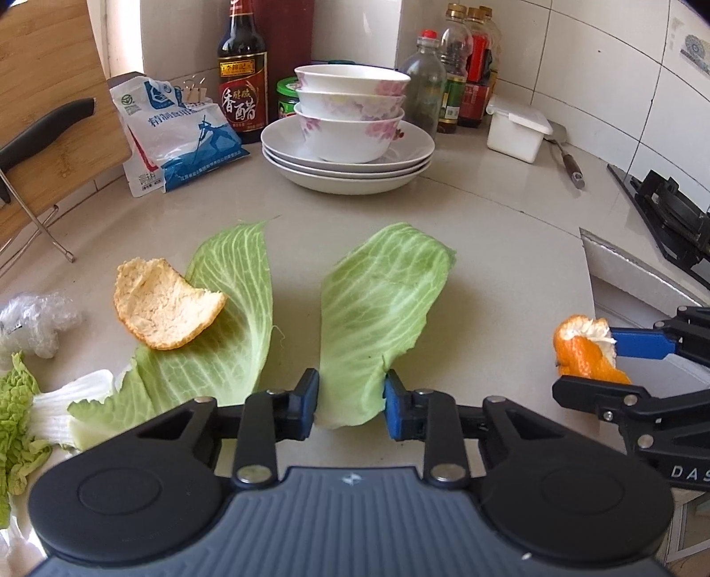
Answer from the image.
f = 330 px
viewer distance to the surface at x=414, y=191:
34 cm
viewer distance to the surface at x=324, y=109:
26 cm
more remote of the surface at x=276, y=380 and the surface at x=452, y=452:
the surface at x=276, y=380
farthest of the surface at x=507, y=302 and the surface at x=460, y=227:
the surface at x=460, y=227
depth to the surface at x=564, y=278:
26 cm
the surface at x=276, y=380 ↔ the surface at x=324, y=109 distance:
23 cm
